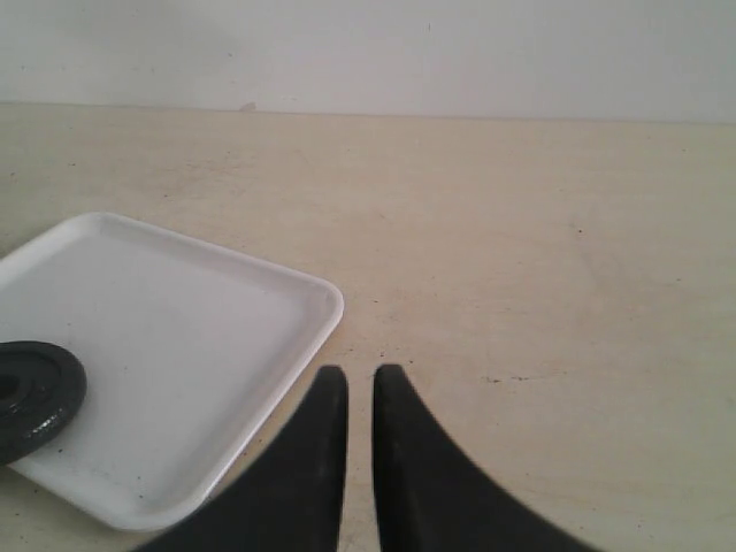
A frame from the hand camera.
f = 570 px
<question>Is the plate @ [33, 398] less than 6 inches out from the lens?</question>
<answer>No</answer>
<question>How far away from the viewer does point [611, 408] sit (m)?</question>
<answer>From the lens, point [611, 408] is about 0.324 meters away.</answer>
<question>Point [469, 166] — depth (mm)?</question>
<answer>The camera is separated from point [469, 166] by 574 millimeters.</answer>
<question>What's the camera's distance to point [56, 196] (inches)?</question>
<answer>Point [56, 196] appears at a camera distance of 21.1 inches.</answer>
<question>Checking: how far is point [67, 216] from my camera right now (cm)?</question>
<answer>Point [67, 216] has a depth from the camera of 50.8 centimeters.</answer>
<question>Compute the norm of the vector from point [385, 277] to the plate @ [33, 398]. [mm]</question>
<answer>From point [385, 277] to the plate @ [33, 398] it is 234 millimeters.</answer>
